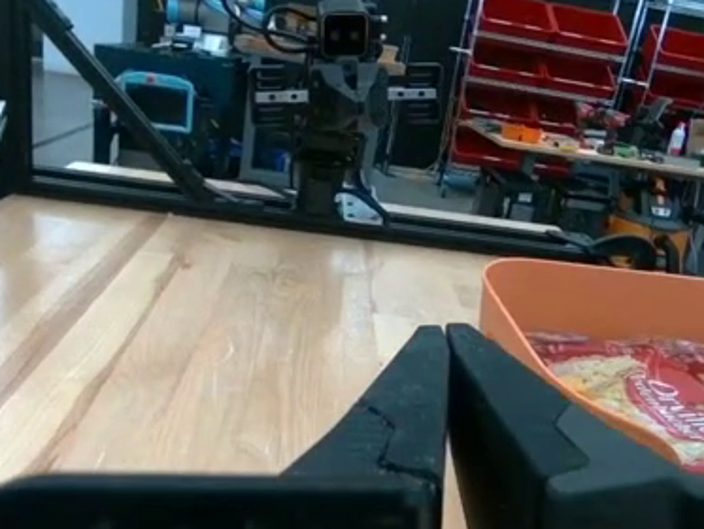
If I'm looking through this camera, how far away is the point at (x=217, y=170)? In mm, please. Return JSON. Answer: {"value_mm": 2670}
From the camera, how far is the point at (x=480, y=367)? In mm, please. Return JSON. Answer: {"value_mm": 86}
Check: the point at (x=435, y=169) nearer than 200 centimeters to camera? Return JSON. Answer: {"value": false}
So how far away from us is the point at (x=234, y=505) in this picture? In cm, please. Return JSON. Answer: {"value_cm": 3.6}
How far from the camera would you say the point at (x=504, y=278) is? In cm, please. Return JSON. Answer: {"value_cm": 38.9}
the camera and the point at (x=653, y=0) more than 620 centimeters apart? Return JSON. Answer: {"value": false}
